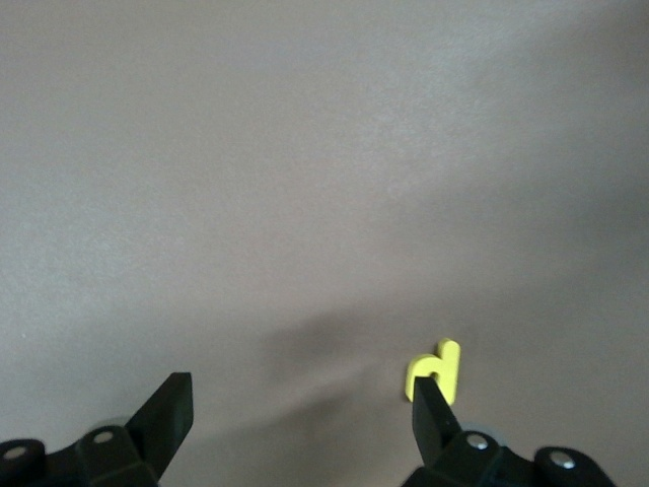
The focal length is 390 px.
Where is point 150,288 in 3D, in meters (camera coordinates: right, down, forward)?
(-0.090, 0.021, 0.198)

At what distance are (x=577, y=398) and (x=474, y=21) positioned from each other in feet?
0.666

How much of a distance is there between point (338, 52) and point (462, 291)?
0.137m

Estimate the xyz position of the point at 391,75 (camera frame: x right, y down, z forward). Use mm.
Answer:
(32, -87, 197)

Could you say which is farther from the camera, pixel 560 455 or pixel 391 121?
pixel 391 121

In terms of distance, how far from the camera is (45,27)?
0.628ft

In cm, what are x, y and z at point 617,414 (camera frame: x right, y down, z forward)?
(15.4, 8.9, 20.8)

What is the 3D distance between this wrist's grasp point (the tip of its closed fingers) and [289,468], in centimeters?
6.7

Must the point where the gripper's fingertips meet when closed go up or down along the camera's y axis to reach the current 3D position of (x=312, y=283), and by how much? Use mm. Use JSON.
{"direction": "up", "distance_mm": 44}

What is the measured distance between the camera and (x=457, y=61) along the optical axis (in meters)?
0.198

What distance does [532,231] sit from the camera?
20.3 centimetres

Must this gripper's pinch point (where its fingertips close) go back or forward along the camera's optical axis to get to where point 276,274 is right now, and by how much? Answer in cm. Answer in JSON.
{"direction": "forward", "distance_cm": 3.5}

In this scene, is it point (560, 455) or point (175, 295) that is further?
point (175, 295)

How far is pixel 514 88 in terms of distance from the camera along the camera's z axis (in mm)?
199

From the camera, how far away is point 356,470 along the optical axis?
0.204 meters

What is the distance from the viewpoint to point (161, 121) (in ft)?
0.639

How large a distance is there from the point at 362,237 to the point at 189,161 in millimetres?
95

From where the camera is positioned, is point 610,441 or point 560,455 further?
point 610,441

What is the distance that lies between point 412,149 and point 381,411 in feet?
0.445

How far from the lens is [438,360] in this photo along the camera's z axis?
0.195 meters

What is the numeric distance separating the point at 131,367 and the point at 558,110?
0.838 ft

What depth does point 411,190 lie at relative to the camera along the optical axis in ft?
0.656

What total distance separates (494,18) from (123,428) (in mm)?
236

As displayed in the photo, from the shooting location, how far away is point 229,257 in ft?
0.652

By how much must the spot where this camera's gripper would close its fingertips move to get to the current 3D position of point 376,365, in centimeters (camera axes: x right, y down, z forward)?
(3.6, -0.1, 3.8)
